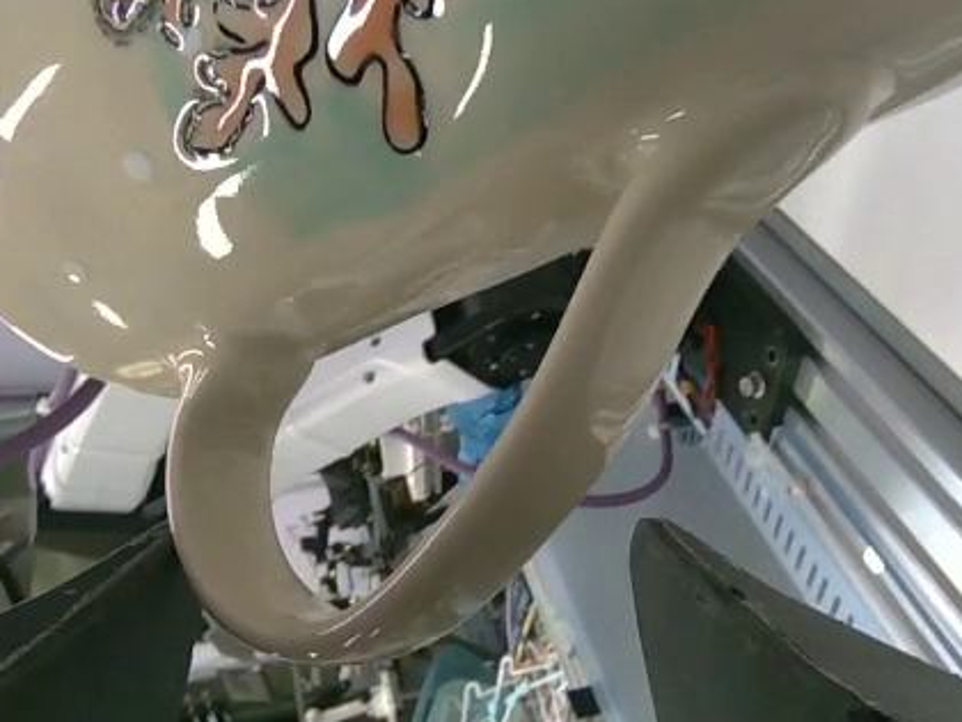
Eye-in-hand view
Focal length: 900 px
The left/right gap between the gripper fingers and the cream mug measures 2 cm to the left.
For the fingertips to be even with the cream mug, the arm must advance 1 cm.
